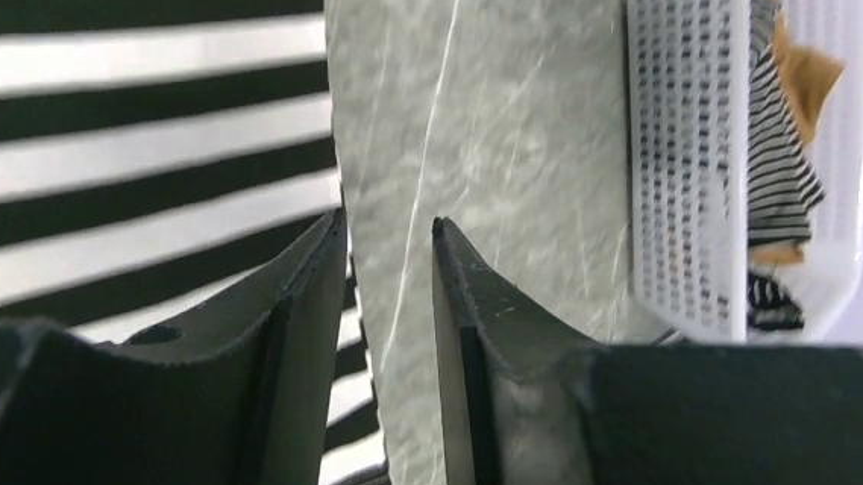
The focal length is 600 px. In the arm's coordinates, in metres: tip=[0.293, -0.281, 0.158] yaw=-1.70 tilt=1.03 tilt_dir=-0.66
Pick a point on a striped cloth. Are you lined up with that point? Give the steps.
Striped cloth: pixel (132, 150)
Going straight down, the gripper lands at: (188, 184)
Offset right in the image ≈ -0.023 m
Offset up in the image ≈ 0.014 m
Image right, in the arm's axes = (cos(yaw), sin(yaw)) = (cos(-1.70), sin(-1.70)) = (-0.129, -0.992)
Image up, in the arm's axes = (-sin(yaw), cos(yaw)) = (0.992, -0.129)
Move = offset right × image right + offset up × image up = -0.023 × (-0.129, -0.992) + 0.014 × (0.992, -0.129) = (0.017, 0.021) m
Goal = tip + move = (0.293, -0.281) + (0.017, 0.021) = (0.310, -0.260) m
Length of the move = √(0.017² + 0.021²) = 0.027 m
Lined up (within 0.02 m)? 0.027 ≥ 0.02, so no
